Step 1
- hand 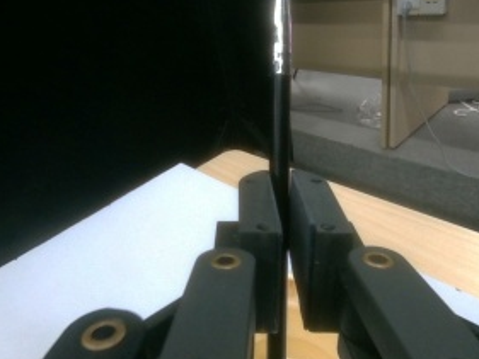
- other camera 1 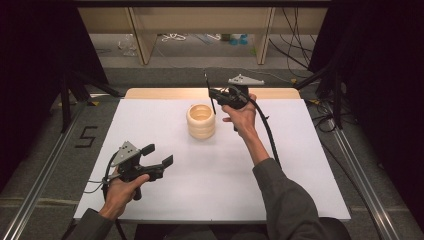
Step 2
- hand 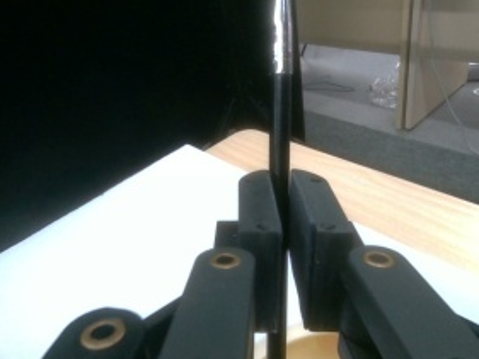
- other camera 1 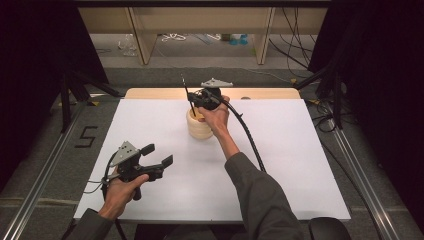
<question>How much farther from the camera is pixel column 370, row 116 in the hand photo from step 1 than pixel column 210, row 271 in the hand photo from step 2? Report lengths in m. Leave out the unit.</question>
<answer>2.04</answer>
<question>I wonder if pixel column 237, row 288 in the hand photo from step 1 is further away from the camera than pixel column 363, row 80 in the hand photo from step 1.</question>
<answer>no</answer>
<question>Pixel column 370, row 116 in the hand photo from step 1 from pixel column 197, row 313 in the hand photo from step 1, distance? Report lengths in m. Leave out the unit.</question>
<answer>2.22</answer>
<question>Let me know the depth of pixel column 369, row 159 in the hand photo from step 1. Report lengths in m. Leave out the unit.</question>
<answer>1.78</answer>
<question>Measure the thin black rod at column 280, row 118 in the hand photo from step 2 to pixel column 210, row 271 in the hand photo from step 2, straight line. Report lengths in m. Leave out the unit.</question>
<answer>0.04</answer>
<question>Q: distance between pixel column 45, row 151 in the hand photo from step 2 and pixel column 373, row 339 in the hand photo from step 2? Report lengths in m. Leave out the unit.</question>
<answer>0.86</answer>
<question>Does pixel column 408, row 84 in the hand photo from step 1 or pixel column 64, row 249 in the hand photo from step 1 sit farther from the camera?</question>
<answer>pixel column 408, row 84 in the hand photo from step 1</answer>
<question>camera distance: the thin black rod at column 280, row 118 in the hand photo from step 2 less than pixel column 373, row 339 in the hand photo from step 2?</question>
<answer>no</answer>
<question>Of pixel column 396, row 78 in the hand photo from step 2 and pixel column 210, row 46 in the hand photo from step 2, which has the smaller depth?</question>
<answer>pixel column 210, row 46 in the hand photo from step 2</answer>
